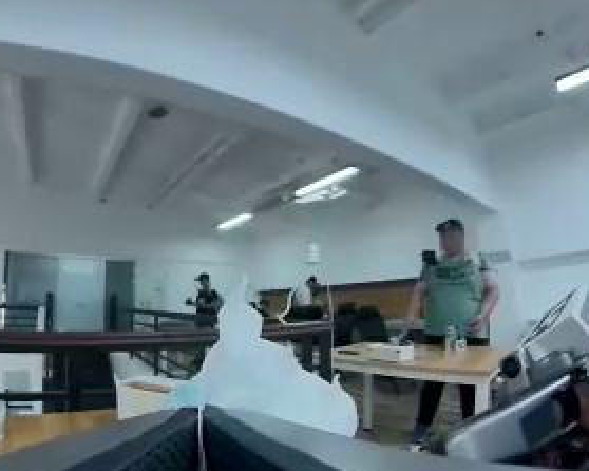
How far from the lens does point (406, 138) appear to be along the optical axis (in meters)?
2.812

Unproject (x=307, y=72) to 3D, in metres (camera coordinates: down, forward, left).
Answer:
(-1.114, 2.139, -0.131)

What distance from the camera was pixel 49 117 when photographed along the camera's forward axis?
339.6cm

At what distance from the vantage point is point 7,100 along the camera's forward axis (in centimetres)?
282.0

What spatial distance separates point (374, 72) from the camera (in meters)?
2.796

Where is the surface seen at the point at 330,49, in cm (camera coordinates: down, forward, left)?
(-146.0, 243.5, -34.9)

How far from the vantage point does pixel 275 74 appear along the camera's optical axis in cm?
191.1

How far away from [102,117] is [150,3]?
2.942 m

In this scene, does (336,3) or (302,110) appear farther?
(336,3)

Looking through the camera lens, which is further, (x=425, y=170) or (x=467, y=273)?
(x=425, y=170)

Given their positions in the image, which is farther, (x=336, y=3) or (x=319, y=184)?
(x=319, y=184)

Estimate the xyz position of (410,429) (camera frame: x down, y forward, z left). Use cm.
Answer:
(164.3, 260.8, -109.6)

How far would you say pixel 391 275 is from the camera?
5110 mm

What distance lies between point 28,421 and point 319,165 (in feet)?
16.794

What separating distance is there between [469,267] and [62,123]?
197.31 inches

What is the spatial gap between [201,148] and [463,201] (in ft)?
11.979

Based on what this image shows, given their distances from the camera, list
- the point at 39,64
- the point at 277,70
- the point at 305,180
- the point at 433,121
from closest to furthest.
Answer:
1. the point at 39,64
2. the point at 277,70
3. the point at 433,121
4. the point at 305,180

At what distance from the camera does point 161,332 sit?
1.173m

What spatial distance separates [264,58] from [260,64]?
3.45 inches

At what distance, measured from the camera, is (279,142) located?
4750mm

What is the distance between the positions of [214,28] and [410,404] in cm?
379.5

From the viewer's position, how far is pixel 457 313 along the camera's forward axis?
227.4 cm

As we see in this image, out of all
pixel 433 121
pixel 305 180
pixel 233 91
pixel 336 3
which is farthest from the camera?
pixel 305 180
